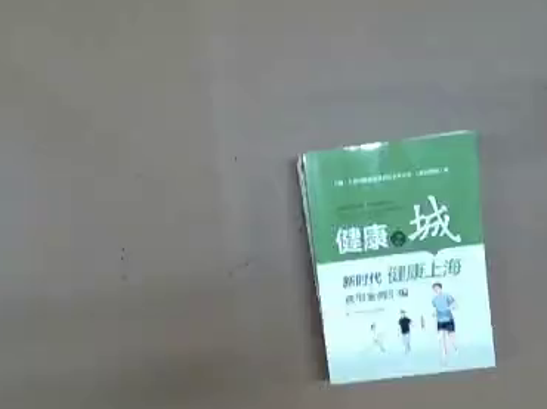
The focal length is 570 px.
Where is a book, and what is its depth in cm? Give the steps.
Position in the image: (391, 205)
Opposite edges: (386, 143), (413, 374)
Apparent span = sqrt((413 - 386)**2 + (374 - 143)**2) = 233 px
Real span ~ 23.9 cm
Depth = focal length * real span / apparent span = 570 * 23.9 / 233 = 58.5 cm
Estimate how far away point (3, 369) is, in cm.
63.0
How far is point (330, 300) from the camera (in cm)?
58.7
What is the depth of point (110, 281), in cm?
62.1
